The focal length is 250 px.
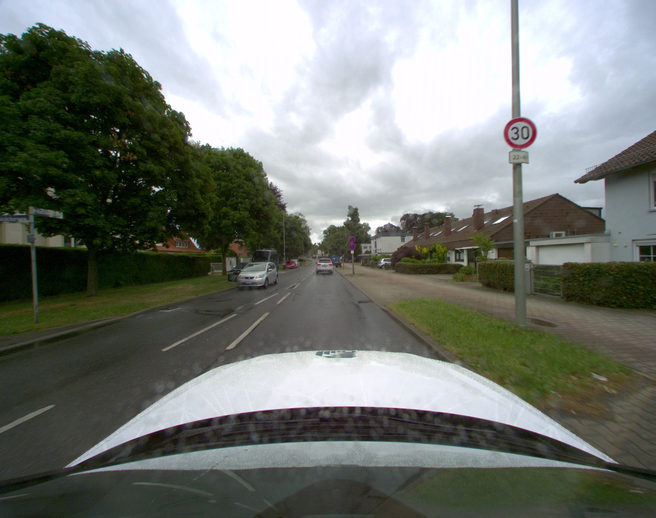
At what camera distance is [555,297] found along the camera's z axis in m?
7.73

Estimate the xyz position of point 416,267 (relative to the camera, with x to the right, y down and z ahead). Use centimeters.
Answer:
(731, 83, 2141)

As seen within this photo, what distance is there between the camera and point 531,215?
63.8 ft

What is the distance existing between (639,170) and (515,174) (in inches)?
430

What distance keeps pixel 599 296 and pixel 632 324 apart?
7.71 feet

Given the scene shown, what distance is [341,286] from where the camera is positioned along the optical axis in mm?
13480

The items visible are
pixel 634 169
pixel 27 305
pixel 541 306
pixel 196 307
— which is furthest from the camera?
pixel 634 169

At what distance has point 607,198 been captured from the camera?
37.1ft

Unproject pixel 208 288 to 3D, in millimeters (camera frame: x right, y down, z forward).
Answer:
(-6633, 1630, 13123)

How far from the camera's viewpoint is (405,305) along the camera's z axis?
6.85 m

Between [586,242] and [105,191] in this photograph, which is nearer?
[105,191]

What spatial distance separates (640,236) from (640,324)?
944 cm

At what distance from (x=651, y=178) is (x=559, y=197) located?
36.5 feet

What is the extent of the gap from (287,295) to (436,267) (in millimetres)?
15442

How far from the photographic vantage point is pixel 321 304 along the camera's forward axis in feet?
26.7

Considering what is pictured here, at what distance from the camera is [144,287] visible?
50.5 feet

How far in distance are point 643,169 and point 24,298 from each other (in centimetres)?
2675

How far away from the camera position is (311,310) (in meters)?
7.38

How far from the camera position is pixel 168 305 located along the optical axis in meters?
8.96

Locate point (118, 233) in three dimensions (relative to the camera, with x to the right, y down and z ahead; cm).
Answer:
(-774, -87, 887)

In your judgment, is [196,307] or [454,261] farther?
[454,261]

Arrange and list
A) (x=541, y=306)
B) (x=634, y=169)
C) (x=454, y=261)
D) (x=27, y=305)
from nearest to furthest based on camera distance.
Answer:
(x=541, y=306)
(x=27, y=305)
(x=634, y=169)
(x=454, y=261)

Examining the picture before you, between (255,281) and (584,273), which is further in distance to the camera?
(255,281)
